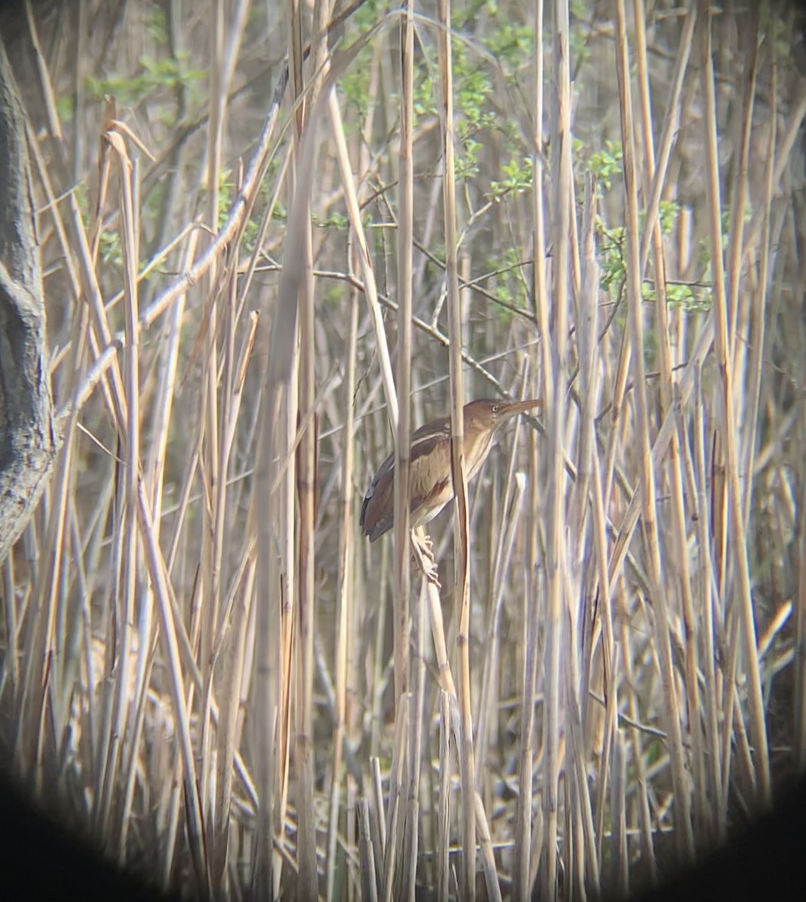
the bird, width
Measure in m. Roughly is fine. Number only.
0.1
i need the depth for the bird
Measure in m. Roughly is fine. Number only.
1.5
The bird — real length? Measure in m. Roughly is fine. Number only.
0.3
